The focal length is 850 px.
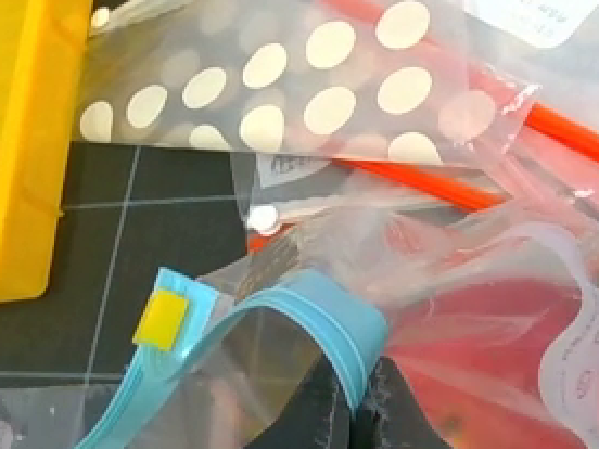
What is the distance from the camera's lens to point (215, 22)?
1.806 feet

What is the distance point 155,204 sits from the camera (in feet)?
1.700

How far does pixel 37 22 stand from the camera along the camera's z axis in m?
0.534

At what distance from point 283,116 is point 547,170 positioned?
142 mm

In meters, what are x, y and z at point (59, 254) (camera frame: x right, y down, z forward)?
(-0.145, 0.019, 0.532)

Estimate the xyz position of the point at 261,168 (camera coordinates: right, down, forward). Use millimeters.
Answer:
(-21, -31, 490)

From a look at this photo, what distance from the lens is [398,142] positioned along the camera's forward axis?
0.421m

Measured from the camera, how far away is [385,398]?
11.9 centimetres

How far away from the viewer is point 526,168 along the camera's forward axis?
409mm

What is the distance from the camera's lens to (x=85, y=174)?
0.551 meters

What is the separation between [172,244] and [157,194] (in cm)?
3.8

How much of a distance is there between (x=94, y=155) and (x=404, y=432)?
0.477 metres

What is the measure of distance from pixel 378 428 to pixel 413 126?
1.061 ft

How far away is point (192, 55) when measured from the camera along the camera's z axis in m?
0.547

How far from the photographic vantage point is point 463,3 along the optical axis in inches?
17.89

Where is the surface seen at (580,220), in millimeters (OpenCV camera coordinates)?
(131, -2, 387)

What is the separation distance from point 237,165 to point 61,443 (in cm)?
18.4
